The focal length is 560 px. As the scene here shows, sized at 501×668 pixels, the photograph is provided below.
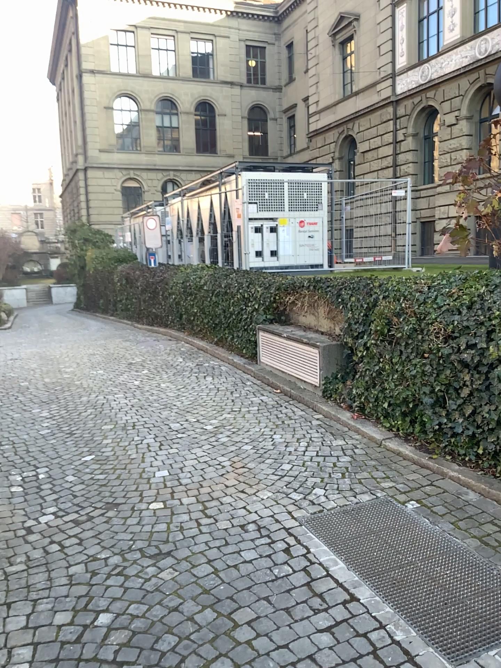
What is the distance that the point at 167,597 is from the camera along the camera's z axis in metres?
2.63

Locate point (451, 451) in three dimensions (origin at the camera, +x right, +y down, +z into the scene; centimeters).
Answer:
(143, 88, 394)

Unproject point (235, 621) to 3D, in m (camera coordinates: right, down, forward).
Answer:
(-0.06, 1.30, 2.45)

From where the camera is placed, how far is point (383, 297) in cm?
480

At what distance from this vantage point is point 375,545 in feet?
9.80

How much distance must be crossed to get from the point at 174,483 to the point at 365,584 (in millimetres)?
1680

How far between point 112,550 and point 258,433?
79.2 inches

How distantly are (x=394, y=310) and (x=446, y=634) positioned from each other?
8.79 ft

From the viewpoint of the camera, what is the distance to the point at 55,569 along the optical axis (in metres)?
2.91

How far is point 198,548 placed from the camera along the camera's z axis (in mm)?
3053

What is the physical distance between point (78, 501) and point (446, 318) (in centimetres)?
286

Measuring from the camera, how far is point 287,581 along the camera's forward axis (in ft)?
8.91

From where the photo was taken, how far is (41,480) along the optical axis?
4043 millimetres

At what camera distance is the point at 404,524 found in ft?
10.4

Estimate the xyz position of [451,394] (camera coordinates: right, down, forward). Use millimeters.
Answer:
(1443, 481, 3973)

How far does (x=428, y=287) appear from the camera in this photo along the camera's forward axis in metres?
4.38

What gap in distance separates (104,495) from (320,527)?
1501 millimetres
